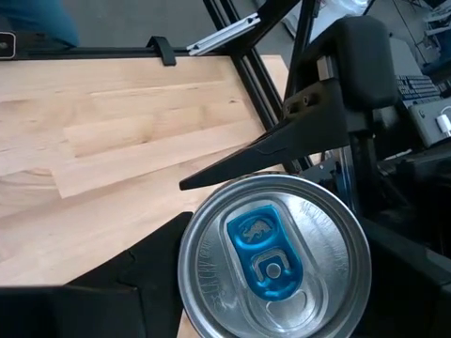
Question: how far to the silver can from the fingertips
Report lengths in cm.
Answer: 3.0 cm

